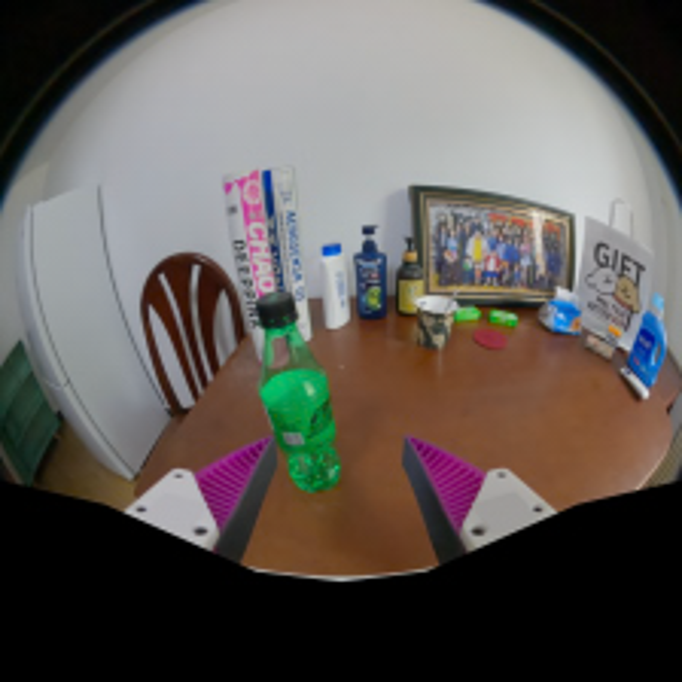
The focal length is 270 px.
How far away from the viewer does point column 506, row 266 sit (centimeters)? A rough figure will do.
I'd say 68 centimeters.

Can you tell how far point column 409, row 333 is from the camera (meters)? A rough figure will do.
Maybe 0.63 meters.

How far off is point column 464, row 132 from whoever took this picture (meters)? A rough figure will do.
Around 0.55 meters.

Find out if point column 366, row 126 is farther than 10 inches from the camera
Yes.

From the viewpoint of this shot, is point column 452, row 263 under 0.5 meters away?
No.

